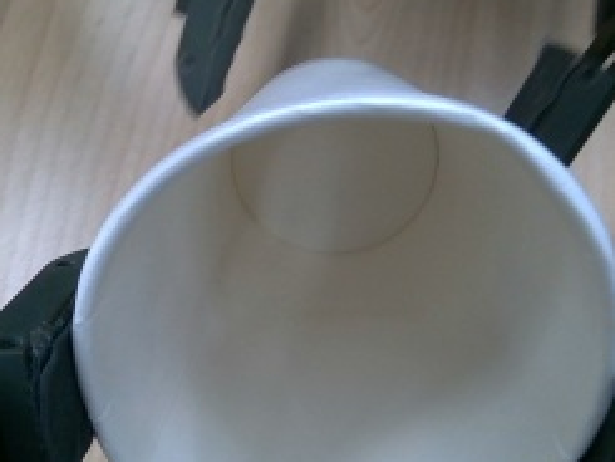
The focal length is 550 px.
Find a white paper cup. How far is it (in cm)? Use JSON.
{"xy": [350, 317], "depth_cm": 11.7}
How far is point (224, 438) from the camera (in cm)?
9.0
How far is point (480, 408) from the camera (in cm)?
8.7
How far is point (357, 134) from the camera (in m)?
0.116
